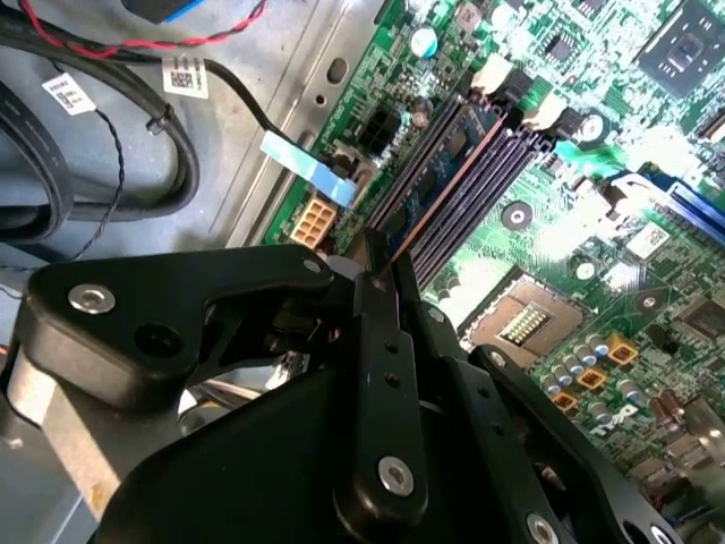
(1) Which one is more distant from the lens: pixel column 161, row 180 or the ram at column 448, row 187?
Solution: Pixel column 161, row 180 lies farther out.
